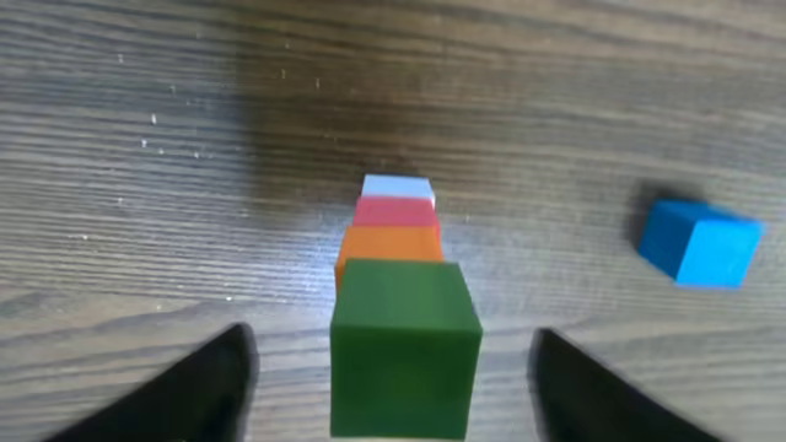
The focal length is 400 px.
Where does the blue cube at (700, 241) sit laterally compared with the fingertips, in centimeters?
right 11.3 cm
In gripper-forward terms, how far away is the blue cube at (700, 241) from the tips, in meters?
roughly 0.056 m
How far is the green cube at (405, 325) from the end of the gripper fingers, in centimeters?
roughly 3.4 cm
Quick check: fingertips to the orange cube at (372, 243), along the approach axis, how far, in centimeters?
roughly 1.3 cm
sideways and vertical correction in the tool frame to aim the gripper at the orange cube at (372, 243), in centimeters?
left 0.5 cm / up 2.2 cm
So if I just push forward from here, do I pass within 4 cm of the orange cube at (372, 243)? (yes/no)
yes
